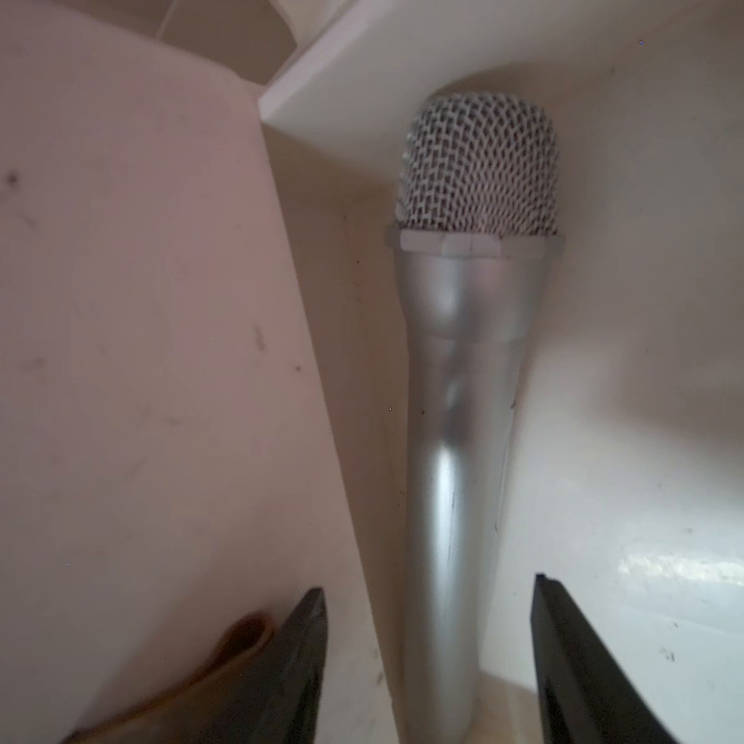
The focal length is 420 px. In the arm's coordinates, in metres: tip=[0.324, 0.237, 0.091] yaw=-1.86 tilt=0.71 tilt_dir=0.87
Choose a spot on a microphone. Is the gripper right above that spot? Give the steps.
Microphone: at (475, 241)
Where the gripper would land: (564, 483)
Gap right in the picture ≈ -0.012 m
Gap up in the picture ≈ 0.078 m
Picture right, in the arm's axes = (cos(yaw), sin(yaw)) = (cos(-1.86), sin(-1.86)) = (-0.285, -0.958)
Picture up, in the arm's axes = (-sin(yaw), cos(yaw)) = (0.958, -0.285)
Move = gap right · picture right + gap up · picture up = -0.012 · (-0.285, -0.958) + 0.078 · (0.958, -0.285) = (0.078, -0.011) m
Goal = tip + move = (0.324, 0.237) + (0.078, -0.011) = (0.402, 0.226) m
Length of the move = √(0.078² + (-0.011)²) = 0.079 m
Lined up (within 0.02 m)? 0.079 ≥ 0.02, so no
